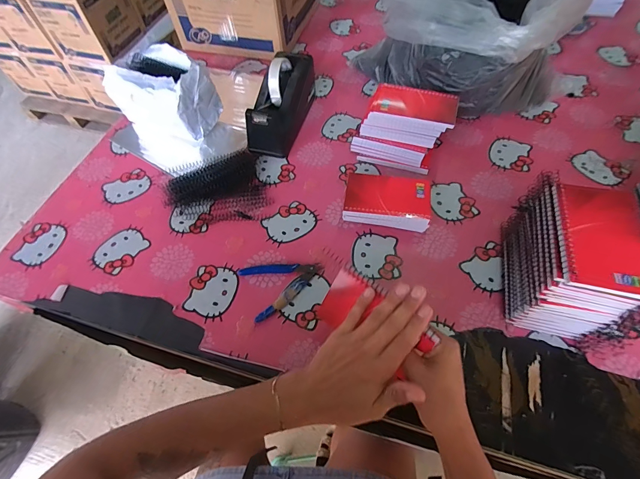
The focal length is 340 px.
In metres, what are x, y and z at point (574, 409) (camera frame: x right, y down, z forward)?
(0.301, 0.201, 0.403)

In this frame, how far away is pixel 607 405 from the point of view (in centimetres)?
40.4

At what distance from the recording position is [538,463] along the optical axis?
1.255 feet

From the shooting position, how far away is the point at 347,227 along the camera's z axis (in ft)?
1.834

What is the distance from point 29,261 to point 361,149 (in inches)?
23.21

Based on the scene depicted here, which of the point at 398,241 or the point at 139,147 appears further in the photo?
the point at 139,147

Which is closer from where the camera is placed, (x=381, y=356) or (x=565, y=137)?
(x=381, y=356)

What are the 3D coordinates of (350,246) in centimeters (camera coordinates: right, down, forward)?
(4.8, 1.1, 53.9)

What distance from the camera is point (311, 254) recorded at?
529mm

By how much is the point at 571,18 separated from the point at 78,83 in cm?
243.9

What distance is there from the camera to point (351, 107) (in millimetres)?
726

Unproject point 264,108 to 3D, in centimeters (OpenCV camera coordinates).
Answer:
(-9.9, -23.5, 61.1)

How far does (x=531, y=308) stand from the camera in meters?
0.408

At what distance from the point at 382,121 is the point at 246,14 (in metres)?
0.442

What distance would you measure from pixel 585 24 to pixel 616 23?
0.103m

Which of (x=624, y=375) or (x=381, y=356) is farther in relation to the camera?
(x=624, y=375)

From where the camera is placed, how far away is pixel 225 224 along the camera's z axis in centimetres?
57.4

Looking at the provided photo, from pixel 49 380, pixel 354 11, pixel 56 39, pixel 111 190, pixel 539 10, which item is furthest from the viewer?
pixel 56 39

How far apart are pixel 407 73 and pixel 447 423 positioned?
23.72 inches

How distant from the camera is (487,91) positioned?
0.623 metres

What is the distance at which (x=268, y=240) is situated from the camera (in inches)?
21.73

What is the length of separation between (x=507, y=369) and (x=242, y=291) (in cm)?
37.1

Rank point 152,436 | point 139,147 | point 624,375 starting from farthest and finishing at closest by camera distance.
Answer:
point 139,147, point 624,375, point 152,436
